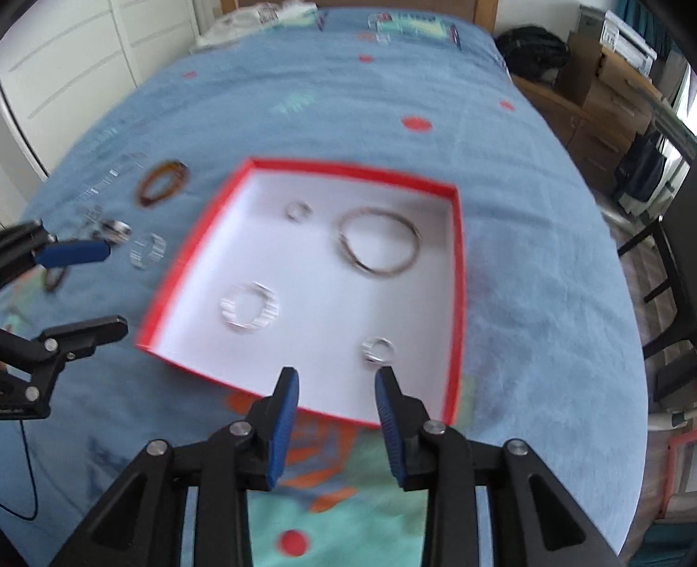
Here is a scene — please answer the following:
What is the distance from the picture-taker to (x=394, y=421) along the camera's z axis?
0.080 m

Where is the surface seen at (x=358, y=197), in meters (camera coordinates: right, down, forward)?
(0.010, -0.083, 0.266)

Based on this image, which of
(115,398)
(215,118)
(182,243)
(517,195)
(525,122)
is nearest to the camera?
(115,398)

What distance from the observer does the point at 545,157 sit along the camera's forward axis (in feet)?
1.134

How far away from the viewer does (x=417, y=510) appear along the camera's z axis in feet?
0.437

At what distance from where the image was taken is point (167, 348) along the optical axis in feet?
0.592

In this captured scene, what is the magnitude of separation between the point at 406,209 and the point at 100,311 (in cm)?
32.5

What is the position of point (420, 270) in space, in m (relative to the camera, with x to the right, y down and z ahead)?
(0.059, -0.011, 0.228)

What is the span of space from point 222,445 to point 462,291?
16.1 cm

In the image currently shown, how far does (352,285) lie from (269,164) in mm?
146

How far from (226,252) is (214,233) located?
2.1cm

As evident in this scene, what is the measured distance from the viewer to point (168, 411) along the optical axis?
16.4 cm

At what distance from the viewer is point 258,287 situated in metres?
0.220

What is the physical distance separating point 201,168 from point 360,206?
8.33 inches

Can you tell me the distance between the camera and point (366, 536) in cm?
12.6

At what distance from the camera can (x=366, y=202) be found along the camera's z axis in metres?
0.265

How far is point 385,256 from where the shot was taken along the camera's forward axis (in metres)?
0.235

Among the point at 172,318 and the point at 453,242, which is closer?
the point at 172,318

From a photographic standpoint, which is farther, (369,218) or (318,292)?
(369,218)

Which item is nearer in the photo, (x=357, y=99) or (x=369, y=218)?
(x=369, y=218)

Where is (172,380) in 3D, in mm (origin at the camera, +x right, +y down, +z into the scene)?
(-133, 72, 175)

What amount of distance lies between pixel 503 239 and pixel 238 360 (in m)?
0.251

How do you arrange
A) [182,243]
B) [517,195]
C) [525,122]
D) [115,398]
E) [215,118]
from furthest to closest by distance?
[525,122], [215,118], [517,195], [182,243], [115,398]
